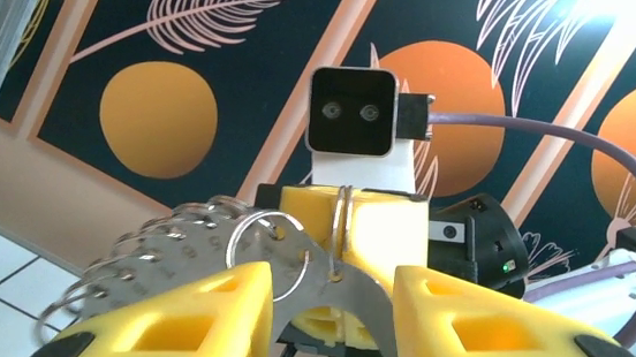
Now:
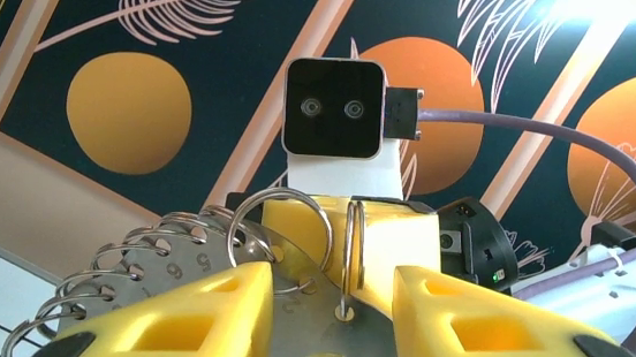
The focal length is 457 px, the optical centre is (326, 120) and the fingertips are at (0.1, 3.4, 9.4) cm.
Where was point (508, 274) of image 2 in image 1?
[519, 265]
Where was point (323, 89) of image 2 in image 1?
[342, 94]
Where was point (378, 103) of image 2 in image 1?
[390, 107]
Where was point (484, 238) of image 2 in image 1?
[495, 232]
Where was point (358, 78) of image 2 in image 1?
[374, 85]
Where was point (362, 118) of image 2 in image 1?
[376, 120]
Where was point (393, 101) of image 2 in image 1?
[406, 106]
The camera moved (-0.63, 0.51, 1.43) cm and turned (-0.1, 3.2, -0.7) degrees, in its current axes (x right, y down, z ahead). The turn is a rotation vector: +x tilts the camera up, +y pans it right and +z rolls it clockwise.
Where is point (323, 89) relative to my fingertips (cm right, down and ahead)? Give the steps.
Same point in image 1: (342, 94)
Lens distortion: small
Without the rotation = (342, 94) rotated by (0.1, -3.2, 0.7) degrees = (317, 93)
Parallax in x = 317 − 323 = -6 px, too small to triangulate
Depth by eye ≈ 19.4 cm
Right of the camera = (x − centre x) × depth / focal length = (323 − 326) × 19.4 / 457 = -0.1 cm
Down from the camera = (y − centre y) × depth / focal length = (89 − 120) × 19.4 / 457 = -1.3 cm
Offset = (right, down, depth) − fingertips = (-0.1, -1.3, 19.4) − (0.1, 3.4, 9.4) = (-0.2, -4.7, 10.0) cm
Would the fingertips close on that exact spot? no
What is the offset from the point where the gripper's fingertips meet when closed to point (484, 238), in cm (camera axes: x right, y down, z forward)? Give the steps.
Same point in image 1: (495, 232)
Lens distortion: small
Without the rotation = (495, 232) rotated by (0.1, -3.2, 0.7) degrees = (465, 231)
Parallax in x = 465 − 484 = -19 px
Pixels from centre = 465 − 326 = 139 px
Depth = (focal length × move right − pixels from centre × move ahead) / parallax = (457 × (-0.63) − 139 × 1.43) / (-19) = (-287.91 − 198.77) / (-19) = -486.68 / (-19) = 25.6 cm
Right of the camera = (x − centre x) × depth / focal length = (484 − 326) × 25.6 / 457 = 8.9 cm
Down from the camera = (y − centre y) × depth / focal length = (238 − 120) × 25.6 / 457 = 6.6 cm
Offset = (right, down, depth) − fingertips = (8.9, 6.6, 25.6) − (0.1, 3.4, 9.4) = (8.8, 3.2, 16.2) cm
Would the fingertips close on that exact spot? no
